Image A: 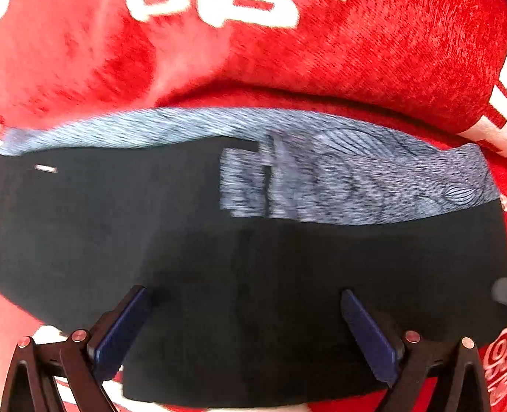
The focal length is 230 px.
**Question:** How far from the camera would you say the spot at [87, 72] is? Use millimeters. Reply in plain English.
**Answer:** Depth: 132 millimeters.

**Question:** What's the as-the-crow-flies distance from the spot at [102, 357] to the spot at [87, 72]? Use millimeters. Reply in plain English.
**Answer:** approx 211 millimeters

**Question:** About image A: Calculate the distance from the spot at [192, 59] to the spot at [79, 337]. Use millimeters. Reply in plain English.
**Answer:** 170 millimeters or so.

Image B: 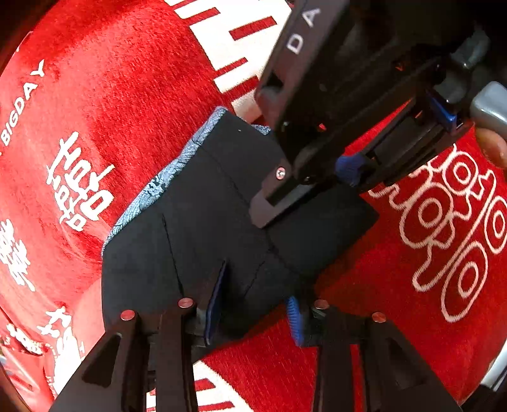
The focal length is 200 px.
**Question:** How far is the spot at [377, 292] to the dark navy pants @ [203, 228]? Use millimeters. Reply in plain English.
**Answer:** I get 153 millimeters.

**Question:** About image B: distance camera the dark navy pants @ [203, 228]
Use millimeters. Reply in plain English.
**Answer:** It's roughly 155 millimeters from the lens.

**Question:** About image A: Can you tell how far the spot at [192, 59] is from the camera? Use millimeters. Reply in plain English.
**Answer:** Estimated at 130 millimeters.

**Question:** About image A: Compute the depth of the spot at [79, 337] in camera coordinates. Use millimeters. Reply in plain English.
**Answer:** Maybe 56 millimeters.

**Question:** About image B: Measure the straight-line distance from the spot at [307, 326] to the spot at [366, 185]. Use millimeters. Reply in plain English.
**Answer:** Estimated: 83 millimeters.

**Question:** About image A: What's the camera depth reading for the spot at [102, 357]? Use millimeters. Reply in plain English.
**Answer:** Around 54 millimeters.

